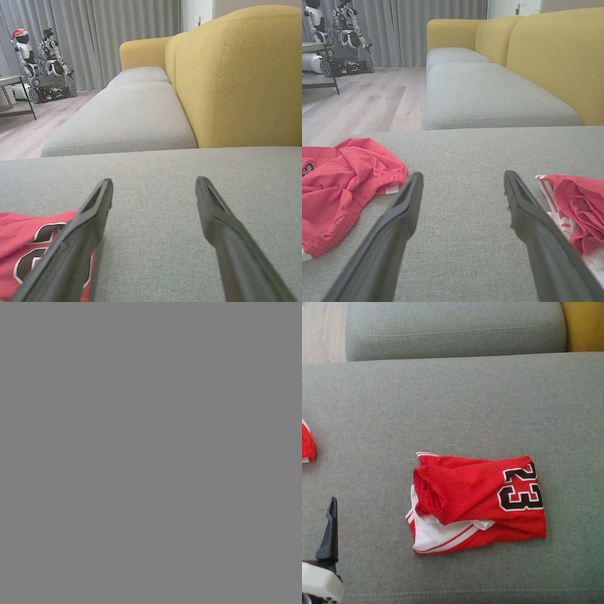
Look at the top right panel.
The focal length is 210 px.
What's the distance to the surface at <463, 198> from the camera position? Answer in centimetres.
28.7 cm
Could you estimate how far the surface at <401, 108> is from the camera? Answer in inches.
68.7 in
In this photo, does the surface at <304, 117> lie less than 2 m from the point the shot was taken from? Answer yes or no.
Yes
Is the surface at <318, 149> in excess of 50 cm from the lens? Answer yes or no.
No
